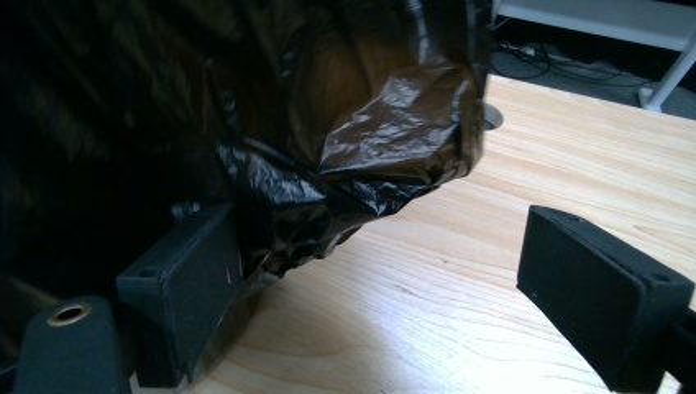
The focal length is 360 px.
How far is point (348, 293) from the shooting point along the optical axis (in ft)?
0.70

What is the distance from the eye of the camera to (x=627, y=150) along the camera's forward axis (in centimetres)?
31.2

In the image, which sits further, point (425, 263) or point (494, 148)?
point (494, 148)

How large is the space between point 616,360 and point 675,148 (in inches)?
13.96

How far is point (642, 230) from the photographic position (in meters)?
0.25

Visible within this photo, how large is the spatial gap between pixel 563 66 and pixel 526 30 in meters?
0.27

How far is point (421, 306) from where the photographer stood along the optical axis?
0.21 m

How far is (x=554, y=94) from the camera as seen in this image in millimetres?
369

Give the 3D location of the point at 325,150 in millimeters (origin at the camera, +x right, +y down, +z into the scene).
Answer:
(-5, -12, 88)

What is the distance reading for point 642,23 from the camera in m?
1.34

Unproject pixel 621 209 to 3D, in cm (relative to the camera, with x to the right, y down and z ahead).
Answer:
(20.6, 0.9, 26.6)

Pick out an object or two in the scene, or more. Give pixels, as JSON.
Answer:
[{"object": "hanging bag", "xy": [361, 173]}]

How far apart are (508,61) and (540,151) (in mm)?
1661

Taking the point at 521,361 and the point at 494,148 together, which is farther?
the point at 494,148

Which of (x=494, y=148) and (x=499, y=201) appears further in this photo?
(x=494, y=148)

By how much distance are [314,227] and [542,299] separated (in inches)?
2.50

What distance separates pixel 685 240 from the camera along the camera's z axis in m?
0.25

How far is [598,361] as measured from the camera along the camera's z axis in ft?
0.23
